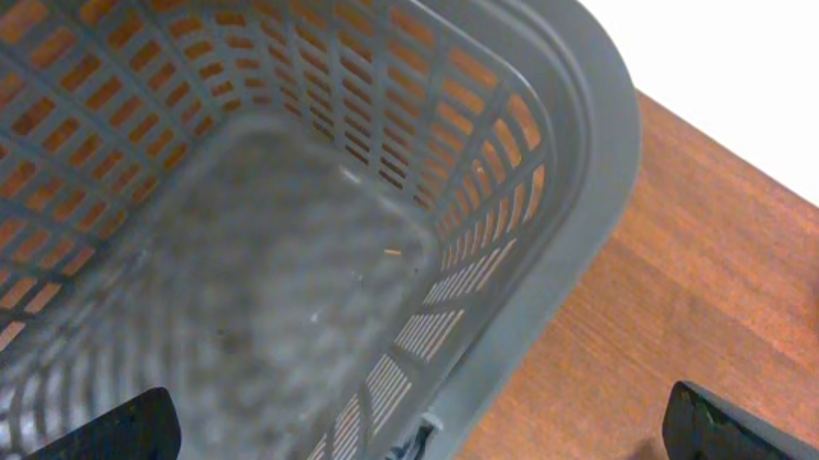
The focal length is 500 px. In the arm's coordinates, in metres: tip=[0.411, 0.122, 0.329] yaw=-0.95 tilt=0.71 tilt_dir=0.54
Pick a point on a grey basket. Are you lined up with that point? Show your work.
Grey basket: pixel (584, 132)
Spot straight below the gripper: (411, 397)
Gap right in the image ≈ 0.055 m
Gap up in the image ≈ 0.081 m
Image right, in the arm's axes = (cos(yaw), sin(yaw)) = (cos(-0.95), sin(-0.95)) = (0.582, -0.813)
Image up, in the arm's axes = (-sin(yaw), cos(yaw)) = (0.813, 0.582)
Move = gap right × image right + gap up × image up = 0.055 × (0.582, -0.813) + 0.081 × (0.813, 0.582) = (0.098, 0.002) m
New position = tip + move = (0.411, 0.122) + (0.098, 0.002) = (0.509, 0.124) m
Length of the move = √(0.098² + 0.002²) = 0.098 m
Lined up (within 0.02 m)? 0.098 ≥ 0.02, so no
